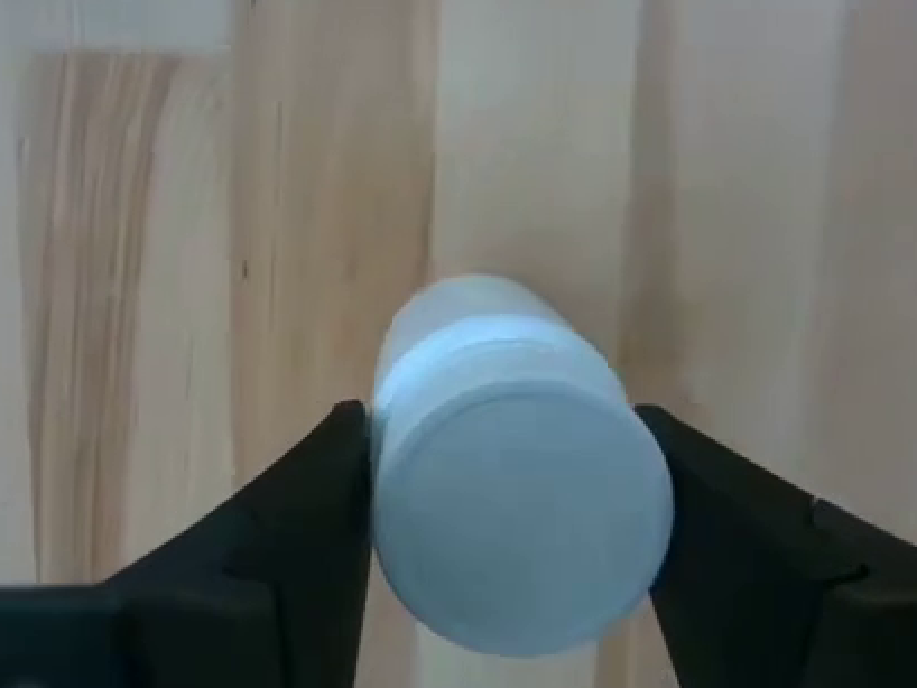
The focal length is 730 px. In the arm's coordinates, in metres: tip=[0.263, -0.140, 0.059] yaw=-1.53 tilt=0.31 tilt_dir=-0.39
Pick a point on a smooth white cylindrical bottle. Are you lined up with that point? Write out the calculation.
Smooth white cylindrical bottle: at (516, 482)
Where the gripper would land: (501, 438)
Offset right in the picture ≈ -0.004 m
Offset up in the picture ≈ 0.001 m
Picture right, in the arm's axes = (cos(yaw), sin(yaw)) = (cos(-1.53), sin(-1.53)) = (0.041, -0.999)
Picture up, in the arm's axes = (-sin(yaw), cos(yaw)) = (0.999, 0.041)
Move = offset right × picture right + offset up × picture up = -0.004 × (0.041, -0.999) + 0.001 × (0.999, 0.041) = (0.001, 0.004) m
New position = tip + move = (0.263, -0.140) + (0.001, 0.004) = (0.264, -0.136) m
Length of the move = √(0.001² + 0.004²) = 0.004 m
Lined up (within 0.02 m)? 0.004 < 0.02, so yes
